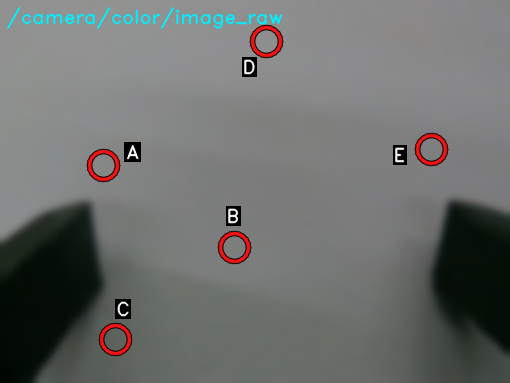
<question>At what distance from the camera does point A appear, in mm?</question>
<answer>111</answer>
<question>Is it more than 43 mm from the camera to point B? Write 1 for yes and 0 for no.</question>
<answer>1</answer>
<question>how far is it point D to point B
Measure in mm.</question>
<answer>84</answer>
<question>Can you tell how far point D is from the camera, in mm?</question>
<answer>137</answer>
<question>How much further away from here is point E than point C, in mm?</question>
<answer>31</answer>
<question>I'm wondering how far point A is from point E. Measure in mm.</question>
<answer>108</answer>
